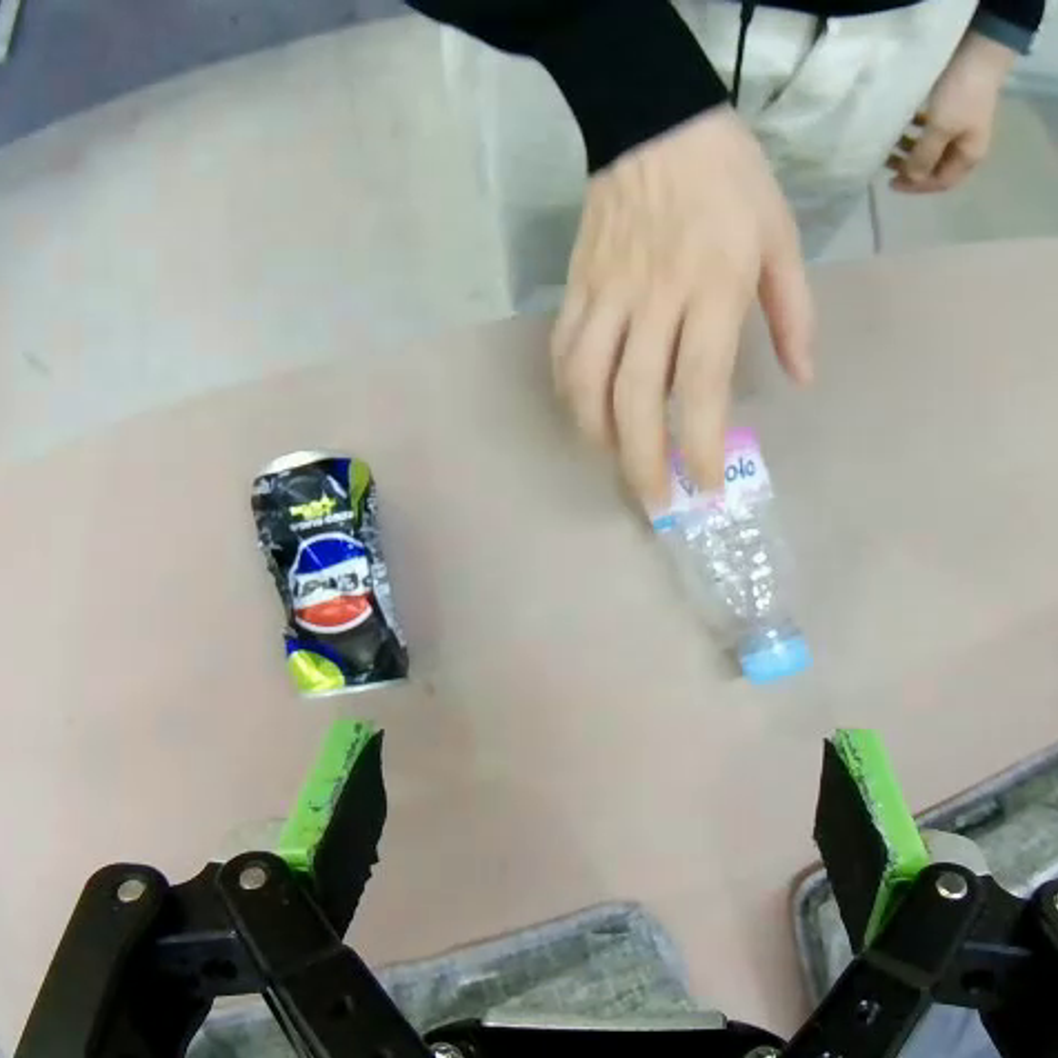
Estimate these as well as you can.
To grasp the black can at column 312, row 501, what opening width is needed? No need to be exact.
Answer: 5 centimeters
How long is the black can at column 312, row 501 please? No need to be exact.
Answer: 11 centimeters
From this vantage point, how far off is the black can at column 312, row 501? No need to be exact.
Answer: 34 centimeters
